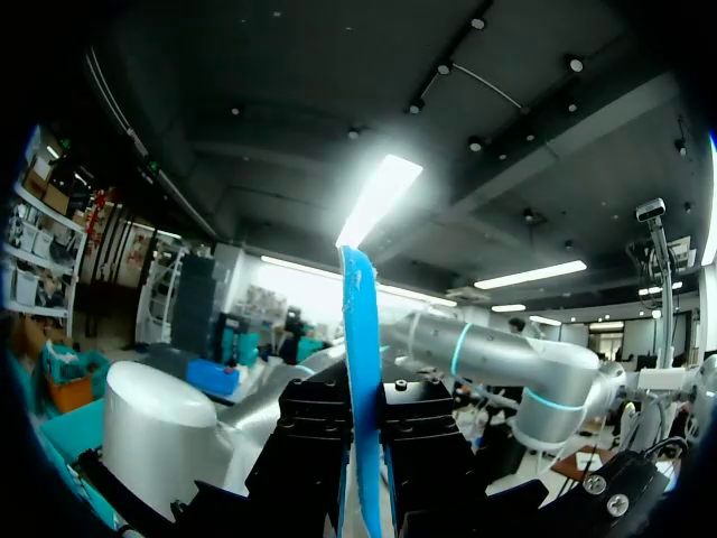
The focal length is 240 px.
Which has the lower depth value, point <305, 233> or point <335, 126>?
point <335, 126>
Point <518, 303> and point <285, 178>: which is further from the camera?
point <518, 303>
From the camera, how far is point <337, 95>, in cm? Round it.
169
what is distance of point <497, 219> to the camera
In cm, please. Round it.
275
